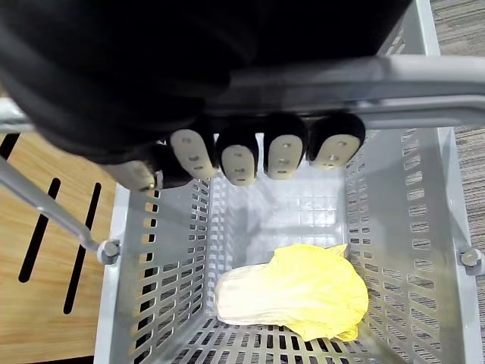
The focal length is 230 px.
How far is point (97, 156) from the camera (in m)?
0.063
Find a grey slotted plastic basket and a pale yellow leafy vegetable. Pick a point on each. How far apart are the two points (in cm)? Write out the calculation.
Grey slotted plastic basket: pixel (395, 205), depth ~ 21.1 cm
Pale yellow leafy vegetable: pixel (308, 291), depth ~ 27.3 cm
Difference in the image plane ~ 12.3 cm
Depth difference = 27.3 - 21.1 = 6.2 cm
Total distance = sqrt(difference in the image plane**2 + depth difference**2) = sqrt(12.3**2 + 6.2**2) = 13.8 cm
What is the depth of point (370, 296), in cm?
25.9
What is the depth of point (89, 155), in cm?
6.1
